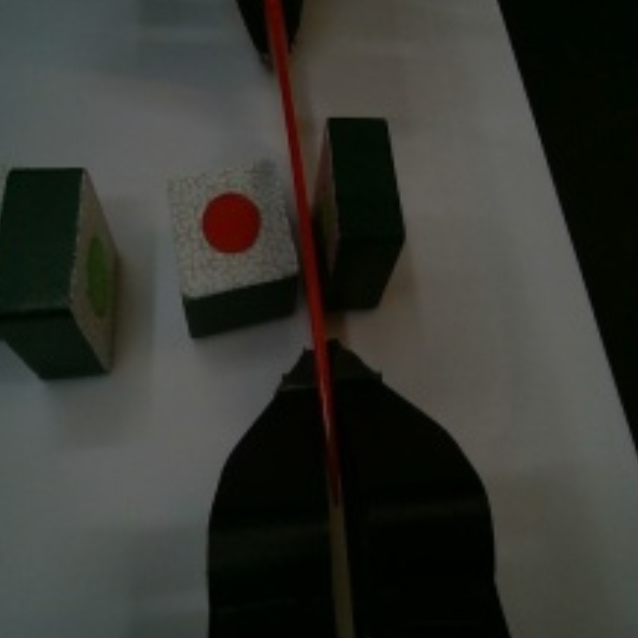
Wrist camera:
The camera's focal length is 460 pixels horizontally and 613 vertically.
- What's the z-distance of pixel (92, 627) from the camera? I need it in mm. A rough figure will do. Reply in plain English.
- 112mm.
- Guess how far the point at (113, 521) is from the lens. I need it in mm. A rough figure will do. Reply in plain English.
- It's about 119mm away.
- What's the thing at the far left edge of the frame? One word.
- Block
- What's the distance to pixel (539, 304) from the camera position? I need it in mm. A rough figure will do. Reply in plain English.
- Around 150mm.
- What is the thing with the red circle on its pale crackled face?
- It's a small block with a dark green side and a red dot on its top face.
- Give me the depth of pixel (145, 283). I need it in mm. A rough figure will do. Reply in plain English.
- Depth: 139mm.
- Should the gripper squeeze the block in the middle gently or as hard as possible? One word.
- Gently
